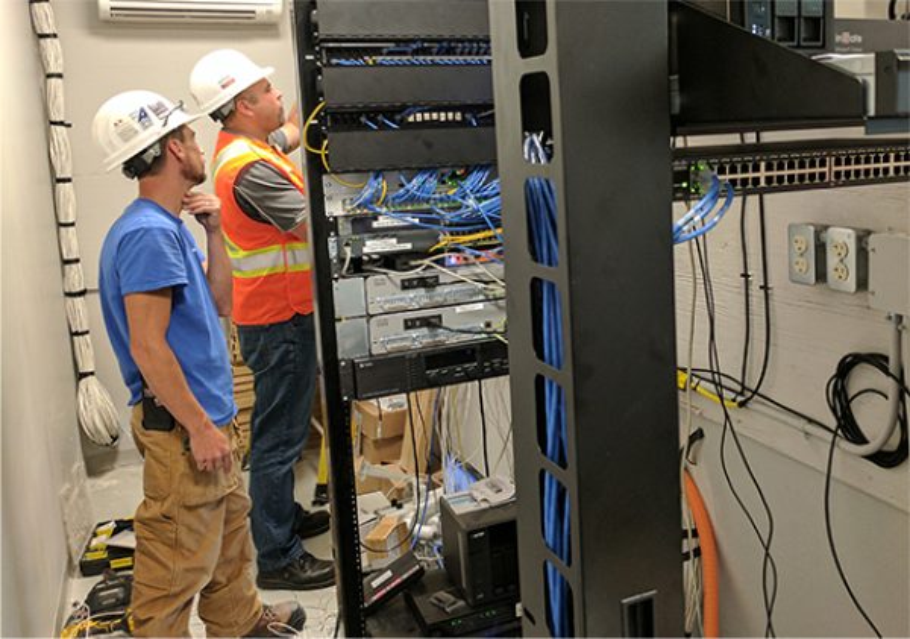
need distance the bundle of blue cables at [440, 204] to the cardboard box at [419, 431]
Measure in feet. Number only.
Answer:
5.6
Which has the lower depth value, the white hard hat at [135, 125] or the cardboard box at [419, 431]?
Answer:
white hard hat
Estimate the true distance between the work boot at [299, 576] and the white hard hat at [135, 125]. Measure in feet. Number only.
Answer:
5.1
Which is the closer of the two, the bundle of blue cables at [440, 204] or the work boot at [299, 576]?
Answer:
bundle of blue cables
